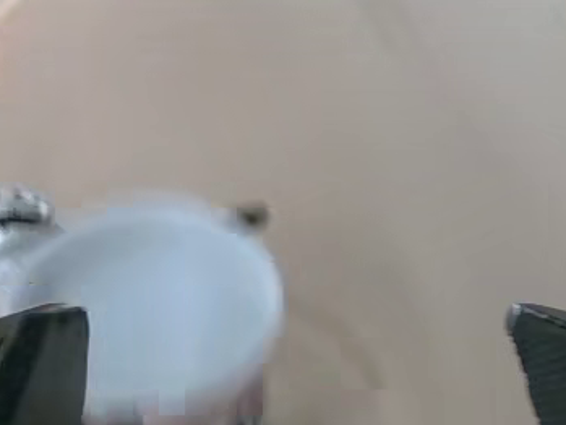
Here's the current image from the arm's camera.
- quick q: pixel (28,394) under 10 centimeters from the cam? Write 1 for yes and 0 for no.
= 1
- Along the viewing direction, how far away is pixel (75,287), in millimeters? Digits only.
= 149
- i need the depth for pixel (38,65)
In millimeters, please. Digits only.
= 508
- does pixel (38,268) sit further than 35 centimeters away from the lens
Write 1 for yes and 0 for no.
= 0
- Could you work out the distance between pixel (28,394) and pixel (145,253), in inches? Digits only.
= 3.5
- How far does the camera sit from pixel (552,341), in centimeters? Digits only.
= 9.4
